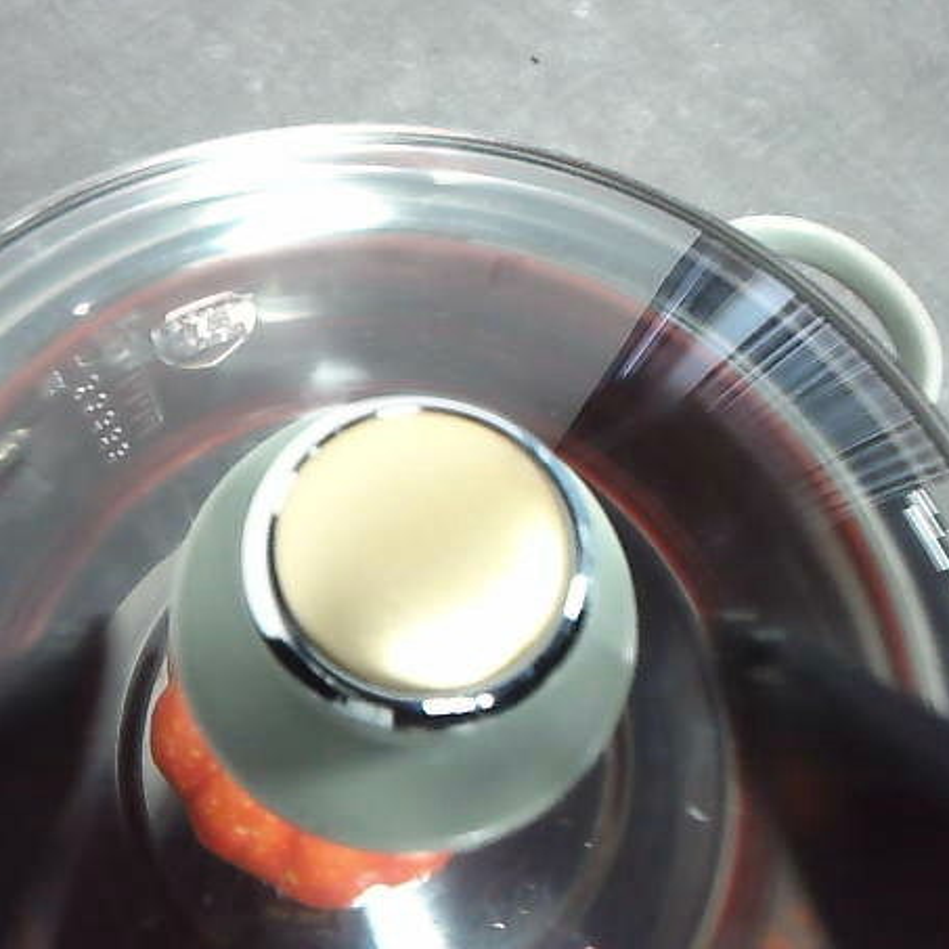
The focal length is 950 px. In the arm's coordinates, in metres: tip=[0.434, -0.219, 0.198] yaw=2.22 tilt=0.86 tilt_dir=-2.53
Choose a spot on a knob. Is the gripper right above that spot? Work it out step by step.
Knob: pixel (422, 614)
Spot straight below the gripper: (414, 639)
Gap right in the image ≈ 0.000 m
Gap up in the image ≈ 0.000 m
Image right, in the arm's axes = (cos(yaw), sin(yaw)) = (cos(2.22), sin(2.22)) = (-0.605, 0.797)
Image up, in the arm's axes = (-sin(yaw), cos(yaw)) = (-0.797, -0.605)
Move = gap right × image right + gap up × image up = 0.000 × (-0.605, 0.797) + 0.000 × (-0.797, -0.605) = (0.000, 0.000) m
Goal = tip + move = (0.434, -0.219) + (0.000, 0.000) = (0.434, -0.219) m
Length of the move = √(0.000² + 0.000²) = 0.000 m
Lined up (within 0.02 m)? 0.000 < 0.02, so yes
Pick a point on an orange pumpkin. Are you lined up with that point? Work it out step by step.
Orange pumpkin: pixel (265, 841)
Spot straight below the gripper: (414, 639)
Gap right in the image ≈ -0.012 m
Gap up in the image ≈ -0.034 m
Image right, in the arm's axes = (cos(yaw), sin(yaw)) = (cos(2.22), sin(2.22)) = (-0.605, 0.797)
Image up, in the arm's axes = (-sin(yaw), cos(yaw)) = (-0.797, -0.605)
Move = gap right × image right + gap up × image up = -0.012 × (-0.605, 0.797) + (-0.034) × (-0.797, -0.605) = (0.034, 0.011) m
Goal = tip + move = (0.434, -0.219) + (0.034, 0.011) = (0.468, -0.208) m
Length of the move = √(0.034² + 0.011²) = 0.036 m
Lined up (within 0.02 m)? 0.036 ≥ 0.02, so no
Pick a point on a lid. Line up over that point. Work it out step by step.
Lid: pixel (47, 405)
Spot straight below the gripper: (414, 639)
Gap right in the image ≈ -0.076 m
Gap up in the image ≈ 0.065 m
Image right, in the arm's axes = (cos(yaw), sin(yaw)) = (cos(2.22), sin(2.22)) = (-0.605, 0.797)
Image up, in the arm's axes = (-sin(yaw), cos(yaw)) = (-0.797, -0.605)
Move = gap right × image right + gap up × image up = -0.076 × (-0.605, 0.797) + 0.065 × (-0.797, -0.605) = (-0.006, -0.100) m
Goal = tip + move = (0.434, -0.219) + (-0.006, -0.100) = (0.428, -0.319) m
Length of the move = √((-0.006)² + (-0.100)²) = 0.100 m
Lined up to begin with (within 0.02 m)? 0.100 ≥ 0.02, so no
